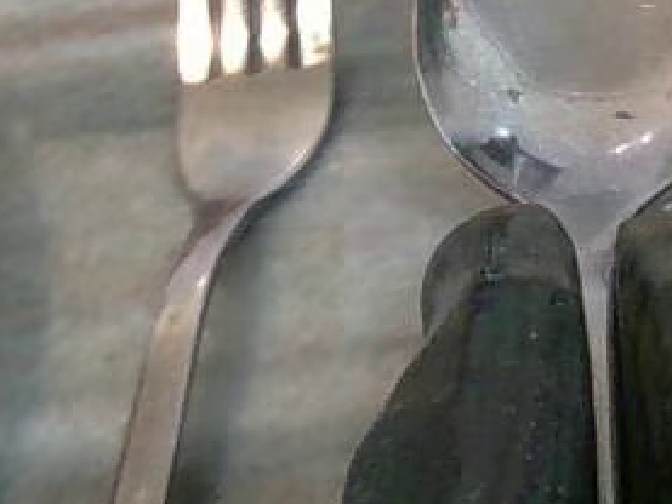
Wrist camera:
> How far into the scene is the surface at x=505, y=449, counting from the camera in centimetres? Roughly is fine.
6 cm
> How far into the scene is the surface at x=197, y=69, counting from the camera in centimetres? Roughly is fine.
15 cm
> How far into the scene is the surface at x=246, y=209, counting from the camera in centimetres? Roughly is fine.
13 cm
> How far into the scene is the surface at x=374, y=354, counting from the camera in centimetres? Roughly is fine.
11 cm
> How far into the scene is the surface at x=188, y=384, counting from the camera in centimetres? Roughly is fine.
11 cm
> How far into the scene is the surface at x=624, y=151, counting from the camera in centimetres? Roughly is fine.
11 cm
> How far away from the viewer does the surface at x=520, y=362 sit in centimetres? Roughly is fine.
7 cm
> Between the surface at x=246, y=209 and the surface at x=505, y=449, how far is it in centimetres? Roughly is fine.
7 cm
